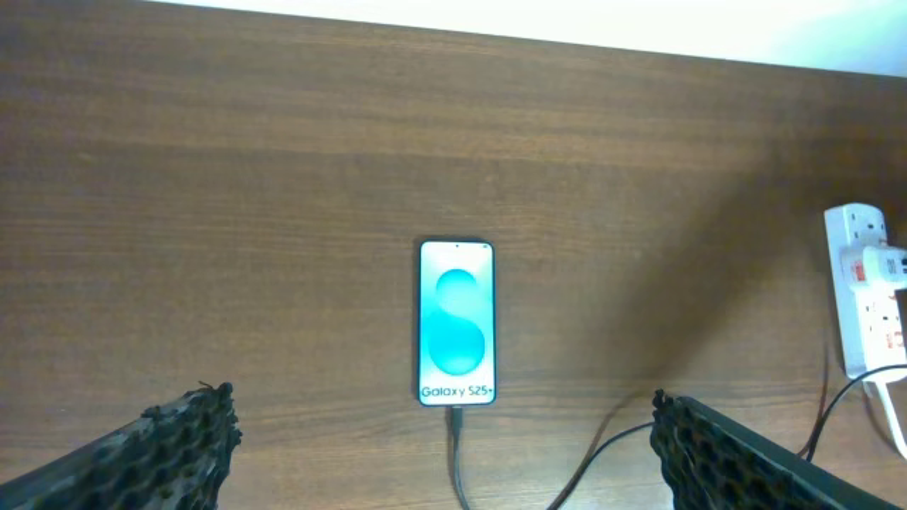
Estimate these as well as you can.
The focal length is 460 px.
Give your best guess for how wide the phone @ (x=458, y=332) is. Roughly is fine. Edge to edge, the phone @ (x=458, y=332) spans 8 cm.
